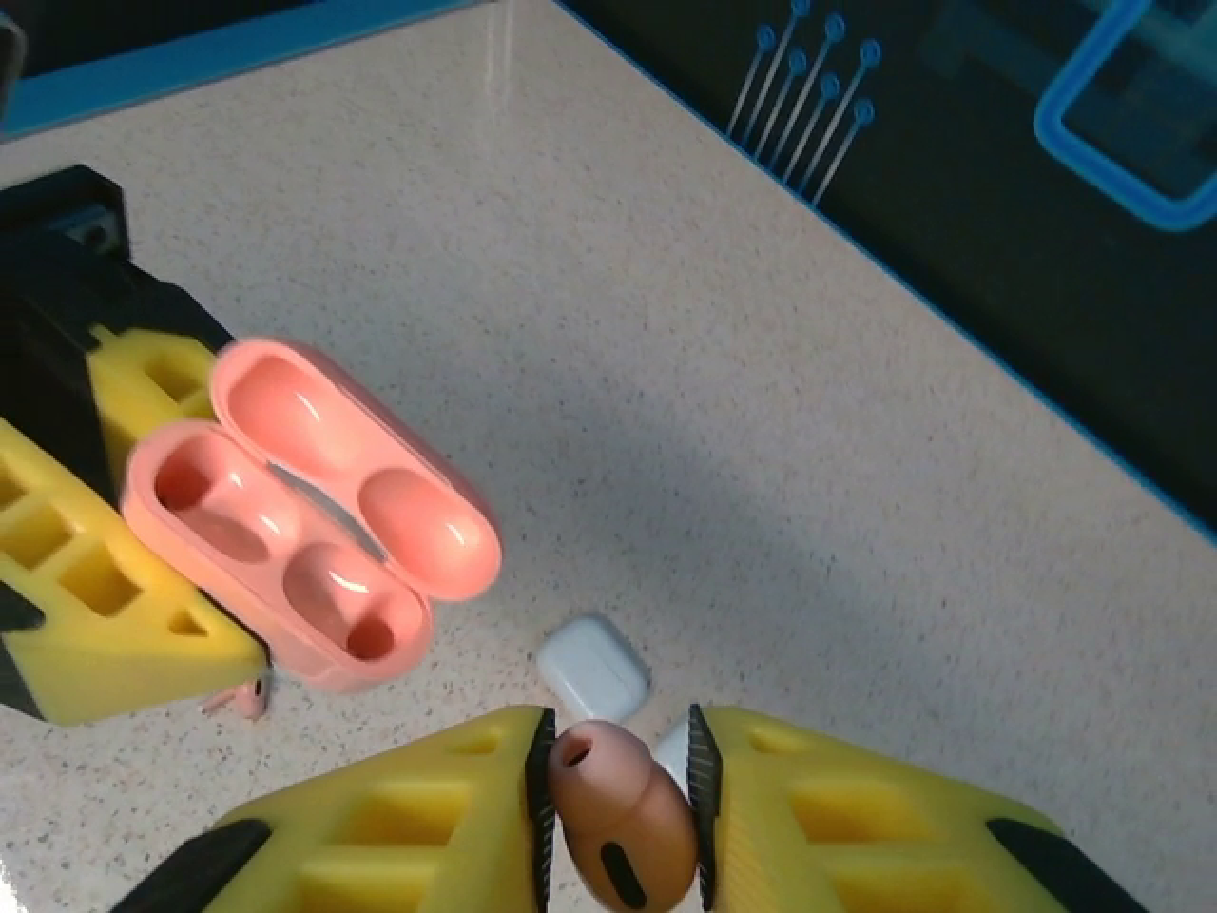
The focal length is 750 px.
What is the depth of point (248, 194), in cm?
54.8
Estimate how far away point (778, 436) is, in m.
0.53
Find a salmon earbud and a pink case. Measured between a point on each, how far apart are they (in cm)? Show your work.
Salmon earbud: pixel (628, 816), depth ~ 8.0 cm
Pink case: pixel (339, 617), depth ~ 13.6 cm
Offset in the image plane ~ 5.2 cm
Depth offset = 13.6 - 8.0 = 5.6 cm
Total distance = sqrt(offset in the image plane**2 + depth offset**2) = sqrt(5.2**2 + 5.6**2) = 7.6 cm
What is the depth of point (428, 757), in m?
0.07
